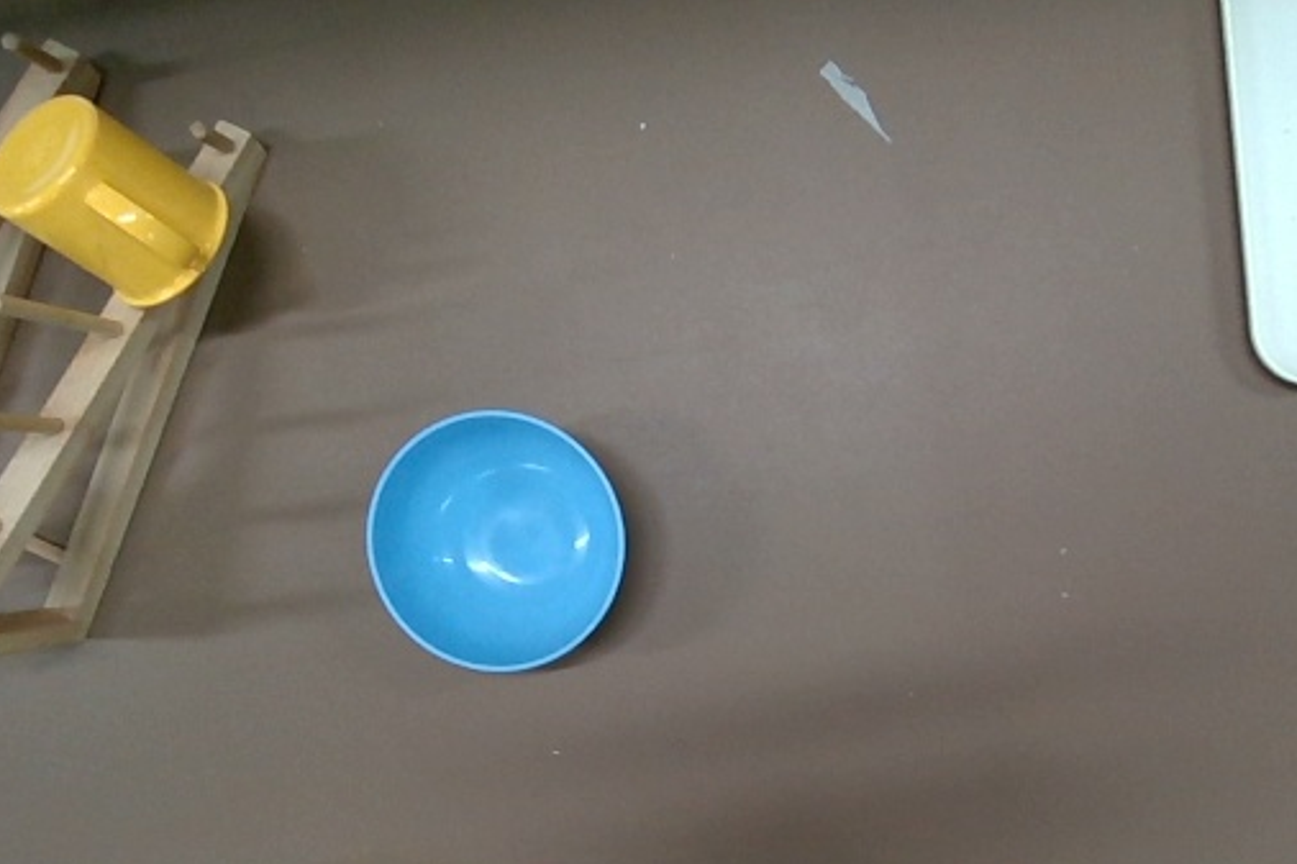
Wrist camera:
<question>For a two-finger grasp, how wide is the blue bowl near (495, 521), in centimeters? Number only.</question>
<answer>13</answer>
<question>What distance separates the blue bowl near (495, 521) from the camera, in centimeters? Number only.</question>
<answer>55</answer>
